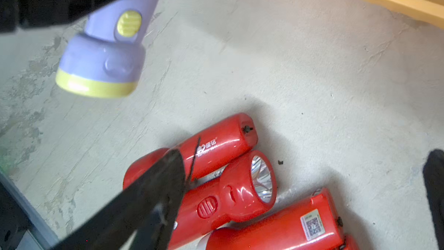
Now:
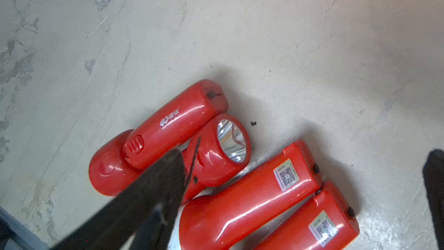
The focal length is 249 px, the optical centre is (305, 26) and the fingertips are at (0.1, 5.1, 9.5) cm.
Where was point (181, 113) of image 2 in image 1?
[218, 144]
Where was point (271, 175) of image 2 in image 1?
[297, 222]
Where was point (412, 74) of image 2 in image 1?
[442, 143]
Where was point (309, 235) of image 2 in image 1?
out of view
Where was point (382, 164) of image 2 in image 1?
[404, 229]
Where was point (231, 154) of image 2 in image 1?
[260, 193]
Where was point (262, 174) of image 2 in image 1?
[288, 219]
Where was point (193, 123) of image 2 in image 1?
[227, 156]
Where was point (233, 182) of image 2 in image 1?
[258, 220]
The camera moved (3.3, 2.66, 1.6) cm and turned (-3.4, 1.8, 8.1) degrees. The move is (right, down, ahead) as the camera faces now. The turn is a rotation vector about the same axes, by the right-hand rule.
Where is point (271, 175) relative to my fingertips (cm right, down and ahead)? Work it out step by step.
Same point in image 1: (297, 222)
Lens distortion: small
With the camera's turn undone = (297, 222) rotated by (3.4, -1.8, -8.1) degrees = (315, 199)
Disparity in x = 315 − 271 = 44 px
Pixels from centre = 315 − 305 = 10 px
Depth = (focal length × move right − pixels from centre × move ahead) / disparity = (249 × 3.3 − 10 × 1.6) / 44 = (821.7 − 16) / 44 = 805.7 / 44 = 18.3 cm
Right of the camera ≈ -2.5 cm
Down from the camera ≈ 10.2 cm
Offset = (right, down, depth) − fingertips = (-2.5, 10.2, 18.3) − (0.1, 5.1, 9.5) = (-2.6, 5.1, 8.8) cm
Would the fingertips close on that exact spot? no
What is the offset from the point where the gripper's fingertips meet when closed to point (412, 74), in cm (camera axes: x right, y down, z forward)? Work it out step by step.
Same point in image 1: (442, 143)
Lens distortion: small, but non-square pixels can throw off triangulation
Depth by eye ≈ 20.3 cm
Right of the camera ≈ 8.8 cm
Down from the camera ≈ 3.6 cm
Offset = (right, down, depth) − fingertips = (8.8, 3.6, 20.3) − (0.1, 5.1, 9.5) = (8.7, -1.5, 10.8) cm
Would the fingertips close on that exact spot? no
